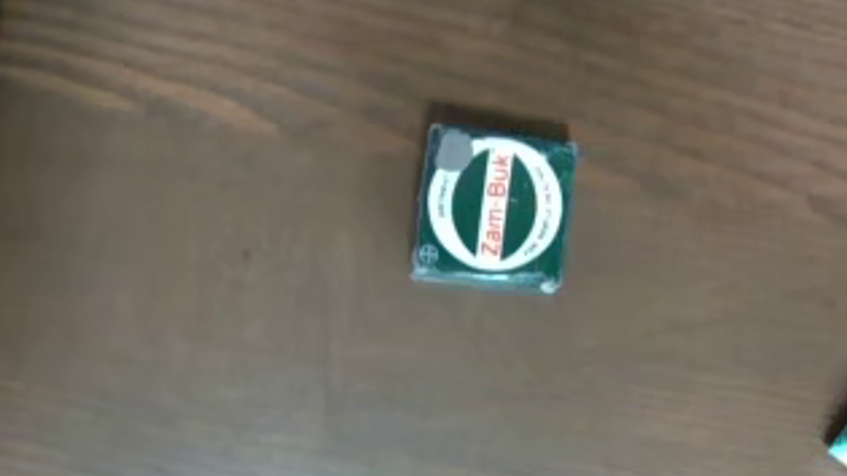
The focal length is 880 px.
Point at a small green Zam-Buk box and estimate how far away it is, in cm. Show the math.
Location: (501, 176)
Opposite edges: (485, 285), (503, 136)
Apparent span = sqrt((503 - 485)^2 + (285 - 136)^2) = 150 px
True span: about 6.3 cm
Distance = focal length * true span / apparent span = 880 * 6.3 / 150 = 37.0 cm
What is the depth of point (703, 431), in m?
0.389
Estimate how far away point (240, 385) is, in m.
0.371
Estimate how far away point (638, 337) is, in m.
0.389
